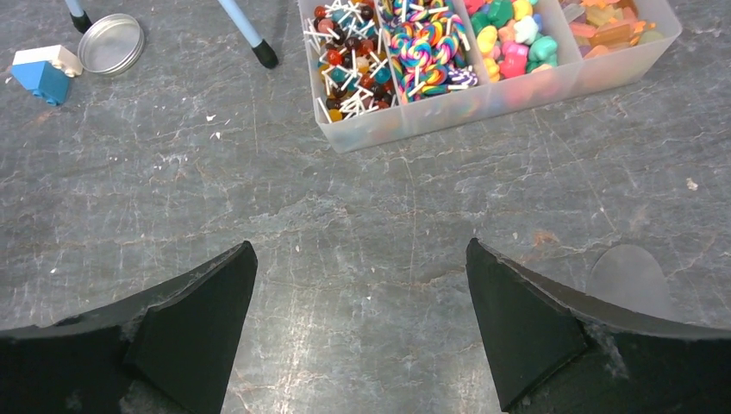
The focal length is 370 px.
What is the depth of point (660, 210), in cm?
29.6
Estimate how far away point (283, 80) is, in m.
0.400
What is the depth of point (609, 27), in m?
0.307
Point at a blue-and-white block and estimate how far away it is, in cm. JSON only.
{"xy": [39, 77], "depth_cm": 42.8}
